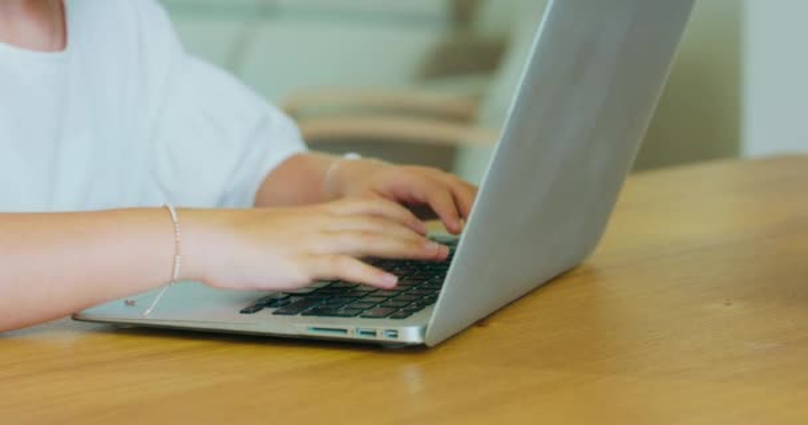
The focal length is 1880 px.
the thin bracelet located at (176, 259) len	7.2 cm
